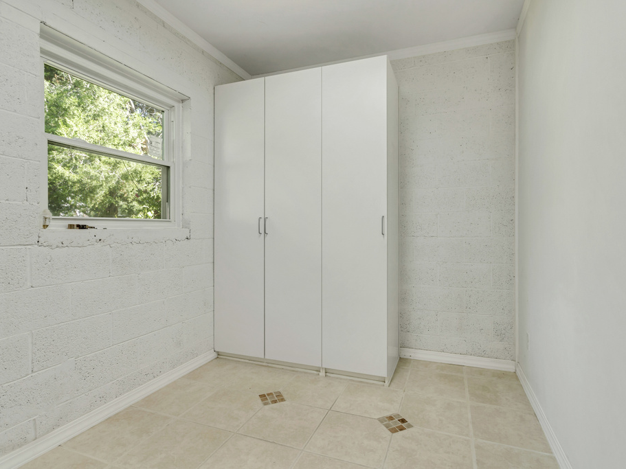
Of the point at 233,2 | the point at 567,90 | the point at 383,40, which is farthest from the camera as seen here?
the point at 383,40

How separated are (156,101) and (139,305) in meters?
1.40

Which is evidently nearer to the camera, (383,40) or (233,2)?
(233,2)

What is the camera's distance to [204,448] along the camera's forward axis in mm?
1733

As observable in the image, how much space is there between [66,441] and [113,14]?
7.63ft

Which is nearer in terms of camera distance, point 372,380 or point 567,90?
point 567,90

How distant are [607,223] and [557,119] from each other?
0.72 m

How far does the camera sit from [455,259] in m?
2.69

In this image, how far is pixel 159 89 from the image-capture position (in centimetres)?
245

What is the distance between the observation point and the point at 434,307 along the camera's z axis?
2.76m

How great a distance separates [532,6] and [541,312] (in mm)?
1818

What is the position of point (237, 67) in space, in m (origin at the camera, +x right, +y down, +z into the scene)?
(-0.67, -1.48, 3.14)

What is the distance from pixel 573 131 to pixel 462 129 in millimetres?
1339

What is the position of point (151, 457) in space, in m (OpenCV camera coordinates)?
(-0.75, 1.04, 1.67)

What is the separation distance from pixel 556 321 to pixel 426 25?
6.97ft

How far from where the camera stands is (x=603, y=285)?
3.67ft

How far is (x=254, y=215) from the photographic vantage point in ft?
8.86

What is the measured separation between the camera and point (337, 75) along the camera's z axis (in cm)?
243

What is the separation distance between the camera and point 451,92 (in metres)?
2.70

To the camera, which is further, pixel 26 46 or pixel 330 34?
pixel 330 34

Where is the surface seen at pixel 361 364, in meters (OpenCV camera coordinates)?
(0.34, 0.89, 2.39)

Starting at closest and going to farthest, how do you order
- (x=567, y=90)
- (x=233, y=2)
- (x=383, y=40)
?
(x=567, y=90) < (x=233, y=2) < (x=383, y=40)

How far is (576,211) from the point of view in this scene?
53.1 inches
